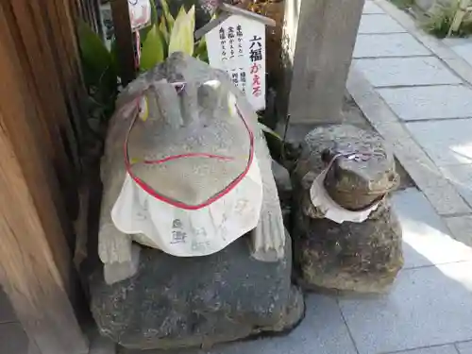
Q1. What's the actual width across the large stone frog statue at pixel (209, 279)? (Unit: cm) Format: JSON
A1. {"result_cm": 45}

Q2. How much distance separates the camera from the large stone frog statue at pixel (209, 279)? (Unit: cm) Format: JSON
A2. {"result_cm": 193}

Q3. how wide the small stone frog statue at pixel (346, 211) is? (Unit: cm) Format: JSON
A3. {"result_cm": 26}

